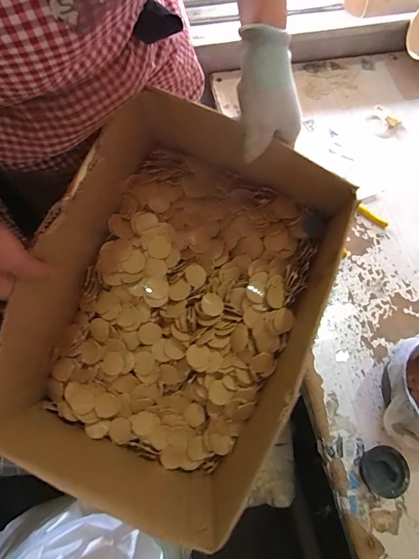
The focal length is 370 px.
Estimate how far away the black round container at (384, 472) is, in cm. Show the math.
Opposite edges: (384, 445), (384, 498)
True size ≈ 8.2 cm
Apparent size = 498 - 445 = 53 px
Distance = focal length × true size / apparent size = 370 × 8.2 / 53 = 57.2 cm
